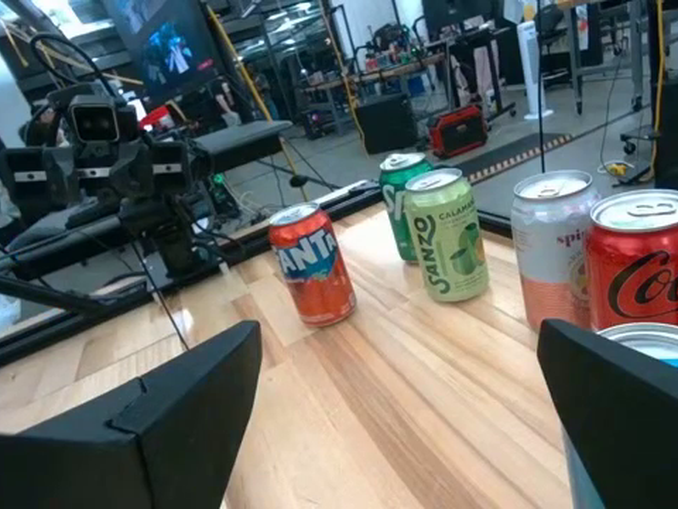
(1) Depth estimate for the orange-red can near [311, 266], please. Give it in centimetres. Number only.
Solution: 45.6
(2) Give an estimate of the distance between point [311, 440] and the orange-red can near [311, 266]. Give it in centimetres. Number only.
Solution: 16.9
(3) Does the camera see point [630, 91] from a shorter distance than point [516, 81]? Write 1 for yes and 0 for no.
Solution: 1
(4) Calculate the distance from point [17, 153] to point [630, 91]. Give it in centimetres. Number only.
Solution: 473.8
